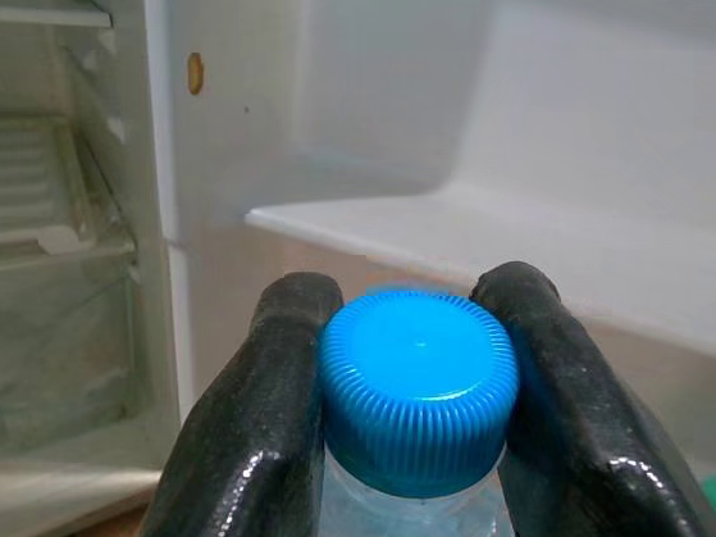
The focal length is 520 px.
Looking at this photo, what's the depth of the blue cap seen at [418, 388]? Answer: 69 millimeters.
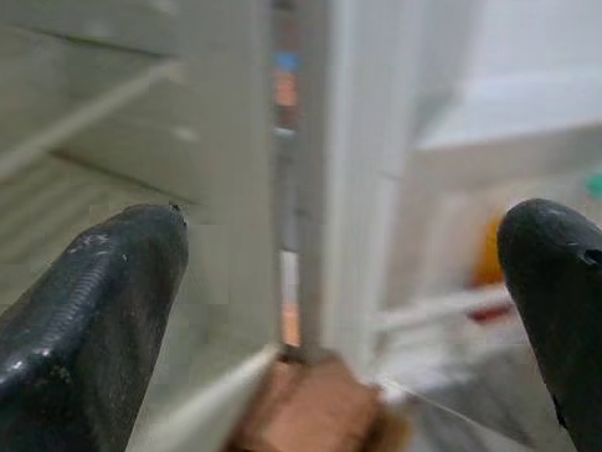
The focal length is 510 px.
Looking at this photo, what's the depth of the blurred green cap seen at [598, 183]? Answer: 563 millimeters.
